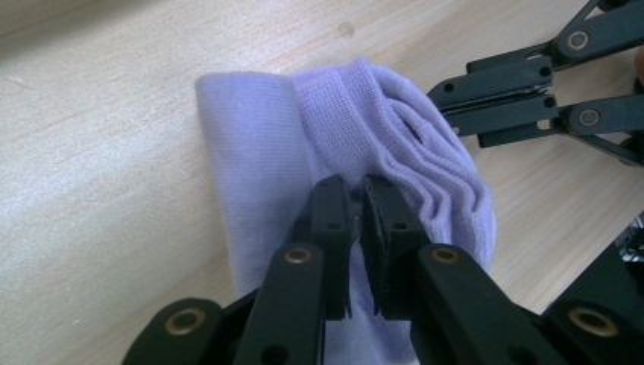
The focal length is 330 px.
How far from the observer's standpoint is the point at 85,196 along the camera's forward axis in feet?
0.31

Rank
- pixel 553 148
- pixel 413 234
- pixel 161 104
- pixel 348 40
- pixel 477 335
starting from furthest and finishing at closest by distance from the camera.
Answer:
1. pixel 553 148
2. pixel 348 40
3. pixel 161 104
4. pixel 413 234
5. pixel 477 335

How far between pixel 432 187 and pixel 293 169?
3.7 cm

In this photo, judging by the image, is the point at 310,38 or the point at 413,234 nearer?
the point at 413,234

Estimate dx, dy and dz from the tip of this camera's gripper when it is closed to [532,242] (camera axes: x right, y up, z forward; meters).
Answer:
(0.089, -0.020, 0.039)

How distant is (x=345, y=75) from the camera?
8.9 cm

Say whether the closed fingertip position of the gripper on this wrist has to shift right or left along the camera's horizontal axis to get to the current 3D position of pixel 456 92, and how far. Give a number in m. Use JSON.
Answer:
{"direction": "right", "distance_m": 0.034}

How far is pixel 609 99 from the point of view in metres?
0.09

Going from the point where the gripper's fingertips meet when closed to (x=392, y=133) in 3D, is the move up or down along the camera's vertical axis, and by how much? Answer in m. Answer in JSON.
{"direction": "up", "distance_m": 0.021}

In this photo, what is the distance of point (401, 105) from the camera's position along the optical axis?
9.0cm

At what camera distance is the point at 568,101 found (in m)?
0.16

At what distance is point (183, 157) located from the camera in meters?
0.10

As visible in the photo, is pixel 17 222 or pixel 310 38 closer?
pixel 17 222

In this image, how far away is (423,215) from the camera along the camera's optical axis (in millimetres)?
86

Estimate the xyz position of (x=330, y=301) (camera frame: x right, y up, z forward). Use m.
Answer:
(0.002, -0.027, 0.075)

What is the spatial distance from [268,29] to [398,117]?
5.6 cm

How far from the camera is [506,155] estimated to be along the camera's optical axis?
14.7 cm

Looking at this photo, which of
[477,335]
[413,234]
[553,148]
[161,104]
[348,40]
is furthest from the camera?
[553,148]

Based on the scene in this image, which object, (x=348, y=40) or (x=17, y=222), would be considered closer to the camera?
(x=17, y=222)

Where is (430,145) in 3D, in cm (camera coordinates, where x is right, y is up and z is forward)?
(2.9, 1.0, 8.8)

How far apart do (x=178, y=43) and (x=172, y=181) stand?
0.04 metres

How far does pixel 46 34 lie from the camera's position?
0.09m

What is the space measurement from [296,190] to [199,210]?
1.53 inches

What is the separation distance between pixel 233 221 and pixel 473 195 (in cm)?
6.2

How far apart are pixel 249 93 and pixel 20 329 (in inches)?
3.61

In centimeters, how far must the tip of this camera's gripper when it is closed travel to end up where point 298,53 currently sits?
5.5

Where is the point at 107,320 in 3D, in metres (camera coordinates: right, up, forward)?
(-0.064, -0.041, 0.097)
